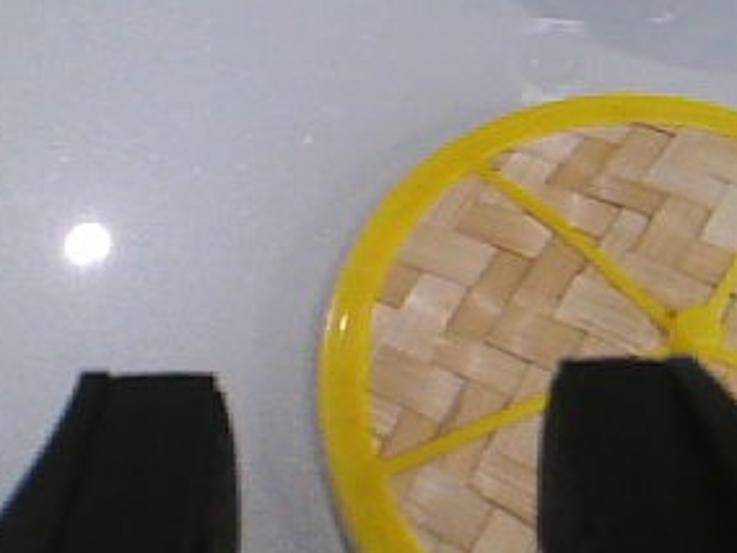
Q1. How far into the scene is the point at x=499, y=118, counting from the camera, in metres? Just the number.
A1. 0.453

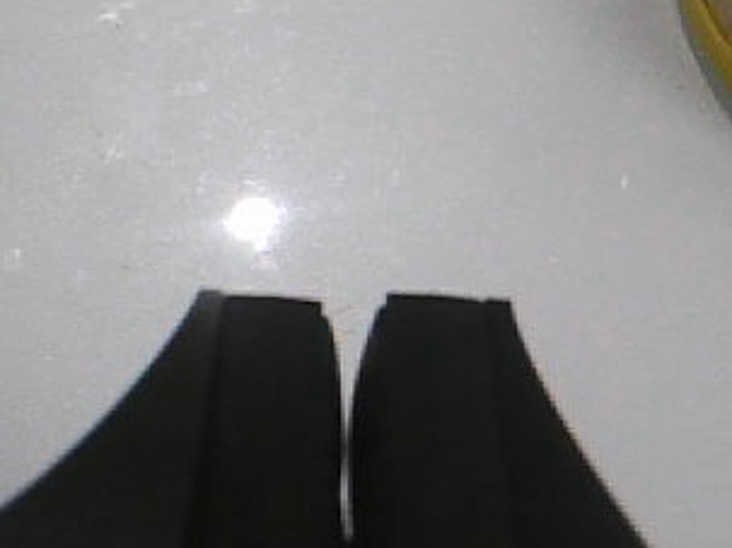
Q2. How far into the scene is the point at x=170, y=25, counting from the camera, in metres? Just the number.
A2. 0.409

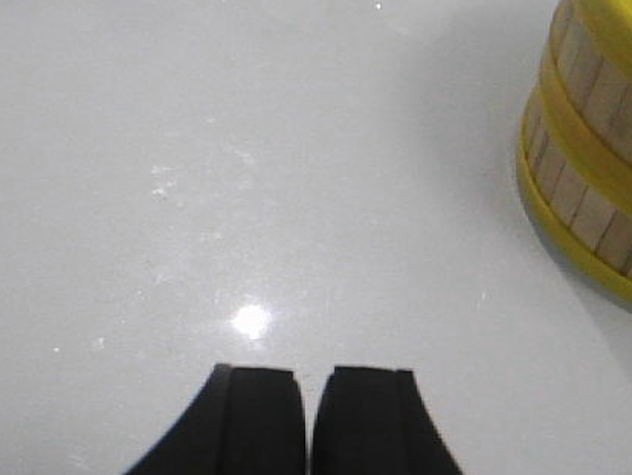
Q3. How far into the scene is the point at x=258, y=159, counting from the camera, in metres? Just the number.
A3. 0.437

